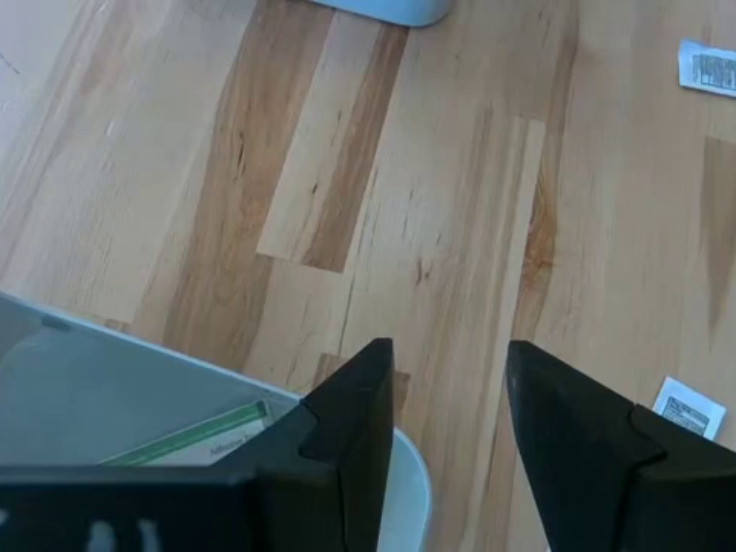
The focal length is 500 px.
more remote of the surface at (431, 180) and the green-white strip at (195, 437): The surface at (431, 180)
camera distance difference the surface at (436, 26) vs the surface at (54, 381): 5.7 cm
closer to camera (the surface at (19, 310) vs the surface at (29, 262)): The surface at (19, 310)
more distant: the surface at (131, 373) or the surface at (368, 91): The surface at (368, 91)
